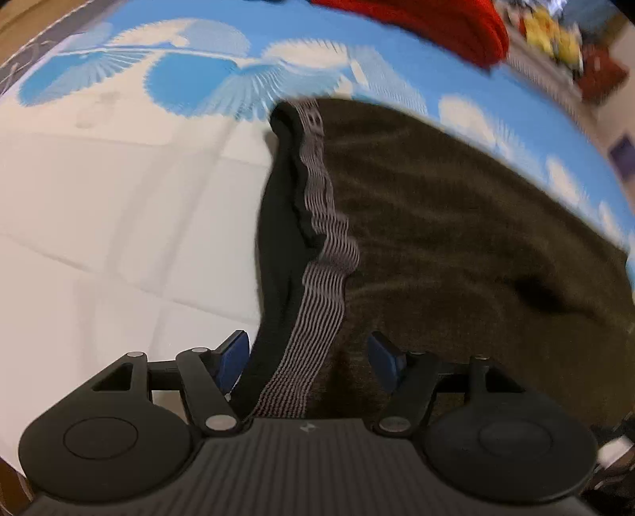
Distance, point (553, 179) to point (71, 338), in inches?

Approximately 33in

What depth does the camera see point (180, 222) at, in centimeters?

Approximately 24cm

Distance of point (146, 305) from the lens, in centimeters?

Approximately 21cm

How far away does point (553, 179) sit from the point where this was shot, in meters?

Approximately 0.48m

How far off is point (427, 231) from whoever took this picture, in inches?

Approximately 11in

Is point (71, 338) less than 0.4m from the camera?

Yes

